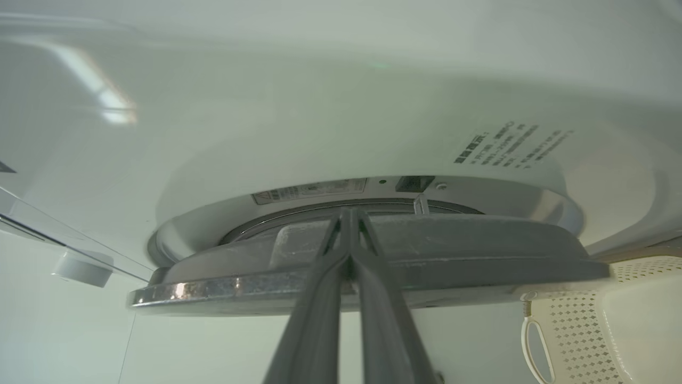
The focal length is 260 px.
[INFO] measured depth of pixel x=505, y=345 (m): 0.600
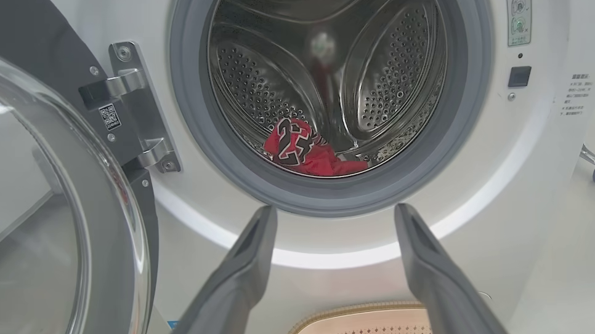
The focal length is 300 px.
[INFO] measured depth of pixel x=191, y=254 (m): 0.381
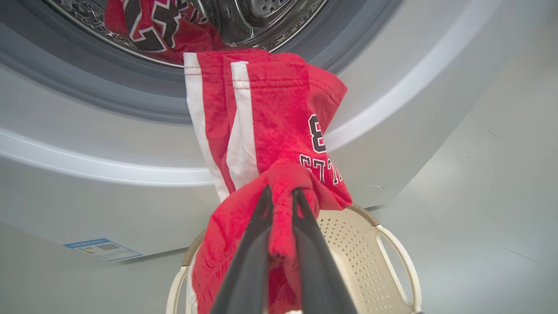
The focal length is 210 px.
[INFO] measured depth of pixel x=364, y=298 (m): 0.318
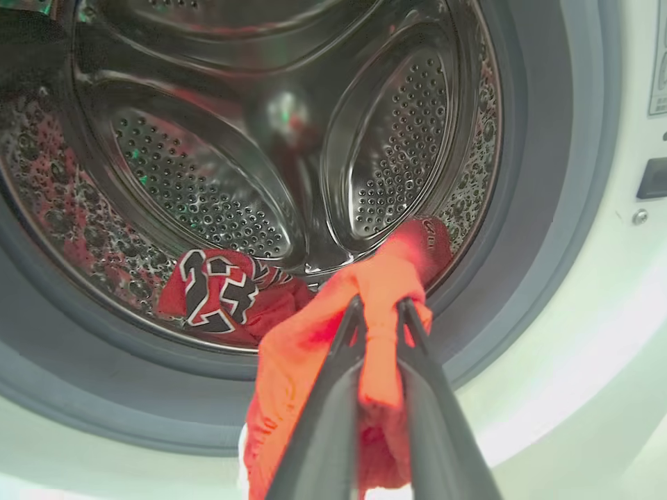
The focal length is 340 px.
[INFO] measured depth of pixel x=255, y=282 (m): 0.266
